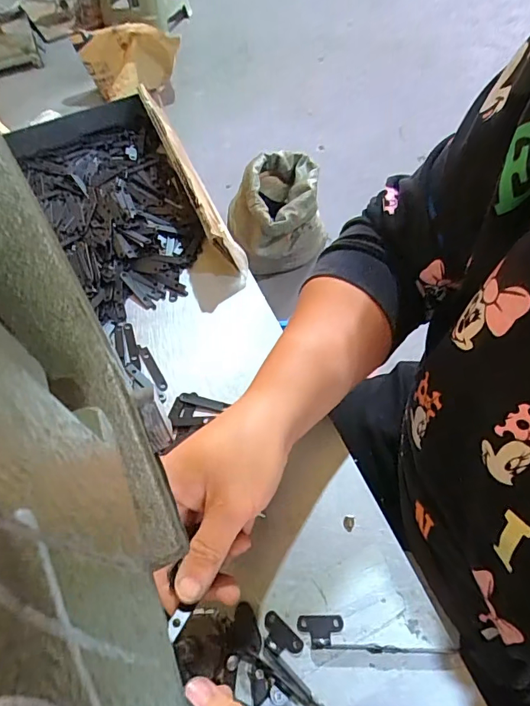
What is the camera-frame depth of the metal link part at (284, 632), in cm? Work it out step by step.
Opposite edges: (265, 615), (300, 652)
True size across the view ≈ 3.3 cm
Apparent size = sqrt((300 - 265)^2 + (652 - 615)^2) = 51 px
Focal length ≈ 460 px
Depth = focal length * true size / apparent size = 460 * 3.3 / 51 = 29.8 cm
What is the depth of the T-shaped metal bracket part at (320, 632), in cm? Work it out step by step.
Opposite edges: (297, 627), (343, 627)
True size across the view ≈ 3.0 cm
Apparent size = 343 - 297 = 46 px
Depth = focal length * true size / apparent size = 460 * 3.0 / 46 = 30.0 cm
